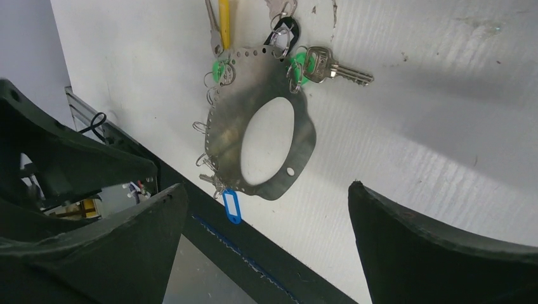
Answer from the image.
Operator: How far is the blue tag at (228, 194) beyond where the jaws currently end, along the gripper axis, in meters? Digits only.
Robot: 0.090
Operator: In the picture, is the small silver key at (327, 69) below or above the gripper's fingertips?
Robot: above
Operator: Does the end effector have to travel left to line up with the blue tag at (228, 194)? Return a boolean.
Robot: true
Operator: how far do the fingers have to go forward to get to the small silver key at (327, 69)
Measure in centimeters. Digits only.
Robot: 9.3
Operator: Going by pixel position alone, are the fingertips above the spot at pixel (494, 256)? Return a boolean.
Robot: true
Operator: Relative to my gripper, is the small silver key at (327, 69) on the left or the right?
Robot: right
